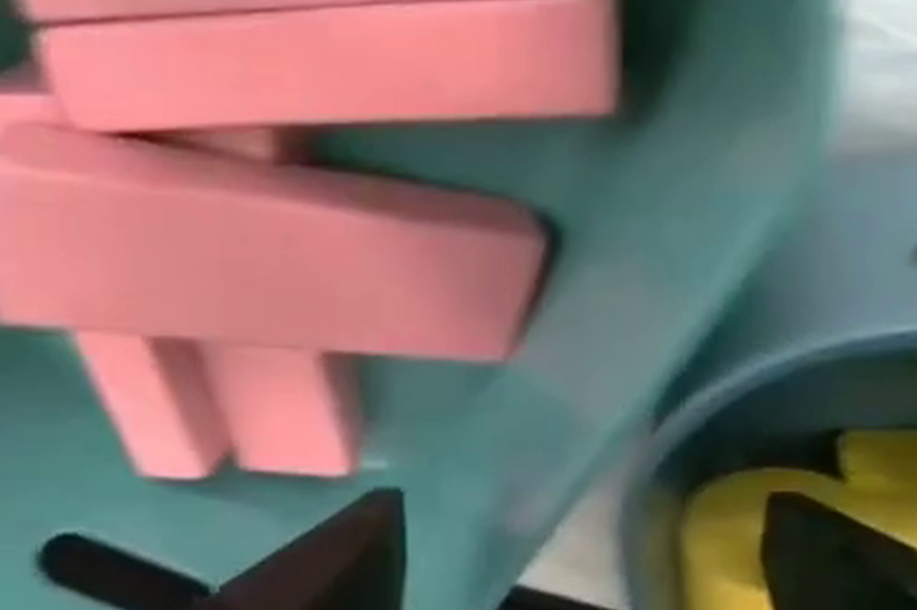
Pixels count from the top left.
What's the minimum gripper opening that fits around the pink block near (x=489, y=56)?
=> 0.5 inches.
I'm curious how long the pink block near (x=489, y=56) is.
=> 2.8 inches.
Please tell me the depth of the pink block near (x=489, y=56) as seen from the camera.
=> 3.8 inches.
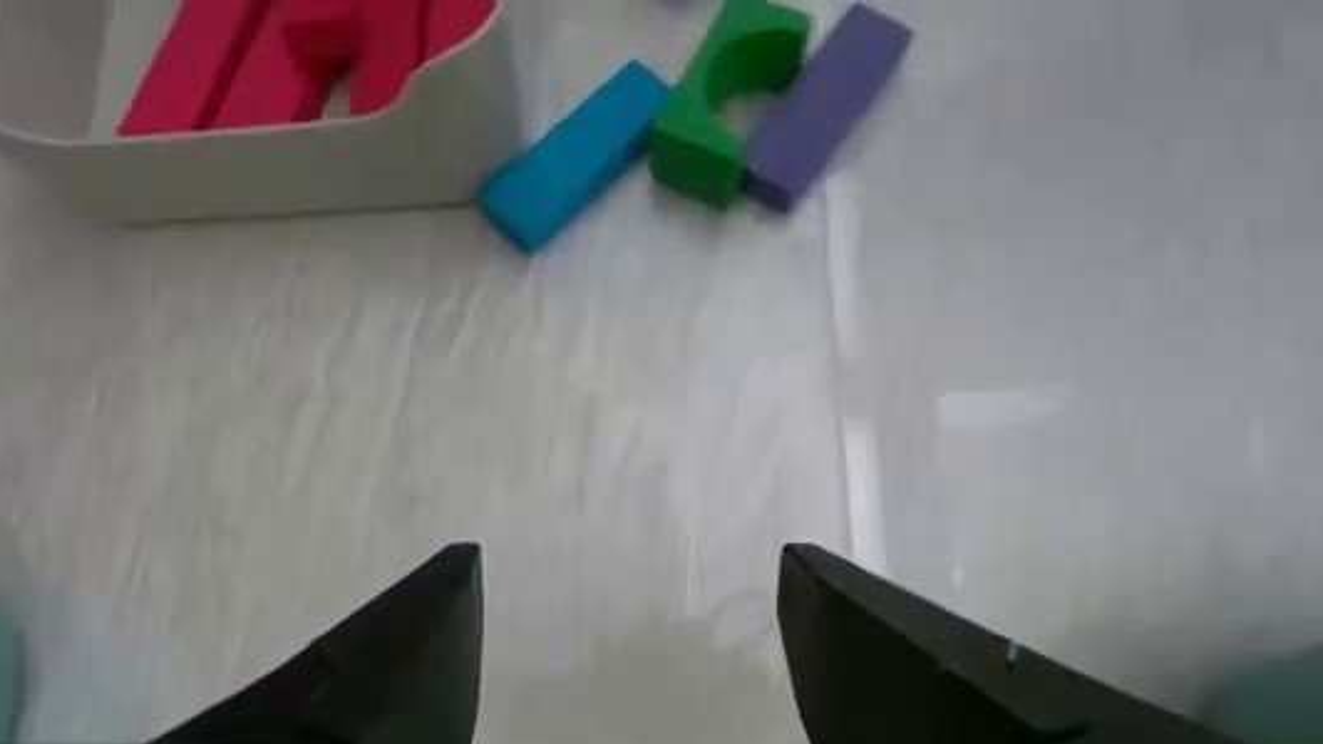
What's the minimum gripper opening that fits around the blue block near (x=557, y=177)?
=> 1.1 inches.
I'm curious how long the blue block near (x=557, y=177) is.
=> 3.1 inches.
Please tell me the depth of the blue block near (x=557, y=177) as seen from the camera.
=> 10.9 inches.
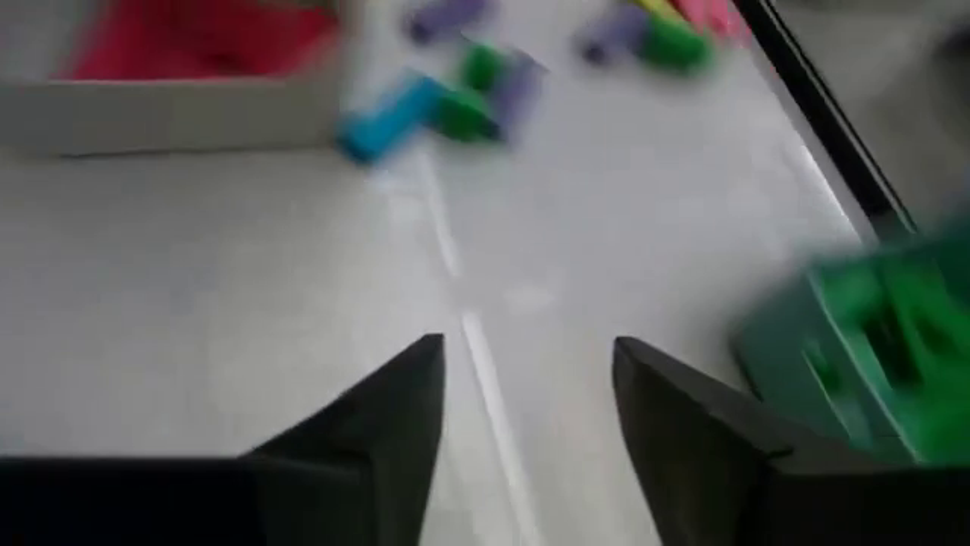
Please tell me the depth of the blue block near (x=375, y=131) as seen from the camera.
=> 11.7 inches.
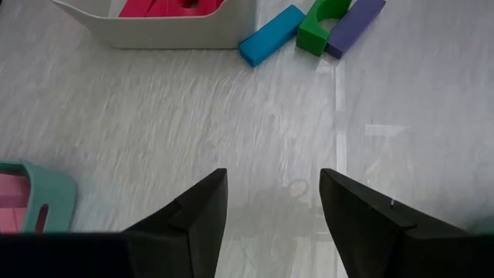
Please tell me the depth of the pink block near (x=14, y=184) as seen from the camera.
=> 9.0 inches.
